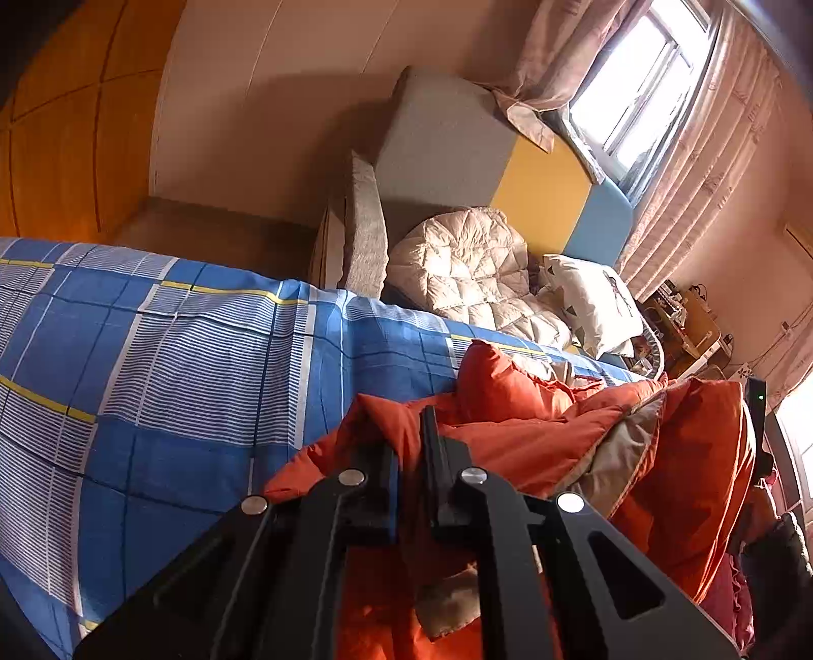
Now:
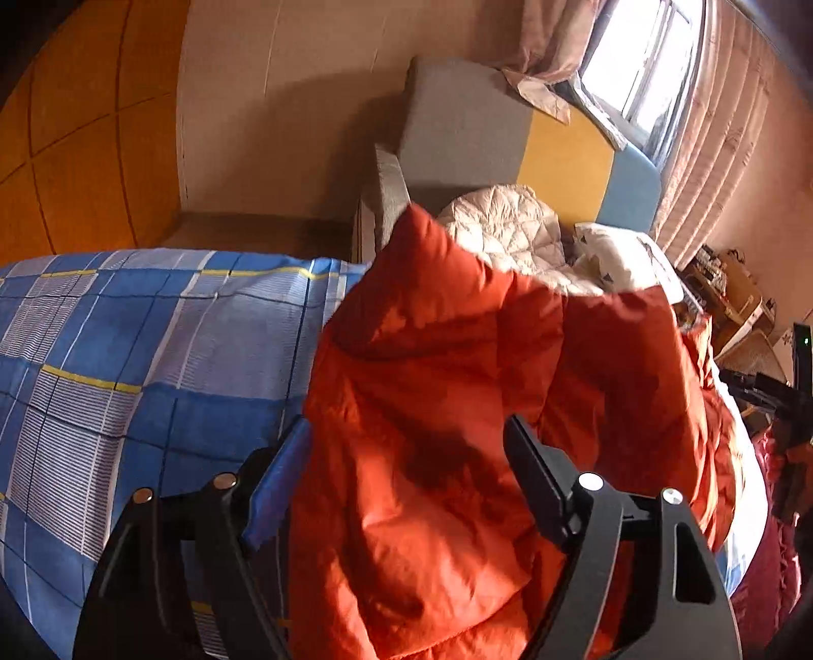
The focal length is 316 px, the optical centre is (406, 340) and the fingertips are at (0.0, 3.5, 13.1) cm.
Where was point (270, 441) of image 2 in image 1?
[238, 495]
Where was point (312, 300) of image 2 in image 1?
[279, 330]
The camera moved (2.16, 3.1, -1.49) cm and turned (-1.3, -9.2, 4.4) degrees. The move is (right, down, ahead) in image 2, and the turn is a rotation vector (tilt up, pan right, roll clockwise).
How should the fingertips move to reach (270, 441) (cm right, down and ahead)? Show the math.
In image 1: (238, 495)
Lens distortion: too large to triangulate
Depth by eye ~ 20.0 cm
Right of the camera ~ -9.6 cm
Down from the camera ~ 7.2 cm
Offset = (right, down, depth) - fingertips = (-9.6, 7.2, 20.0) - (0.0, 3.5, 13.1) = (-9.6, 3.7, 6.9) cm
Between the fingers? no
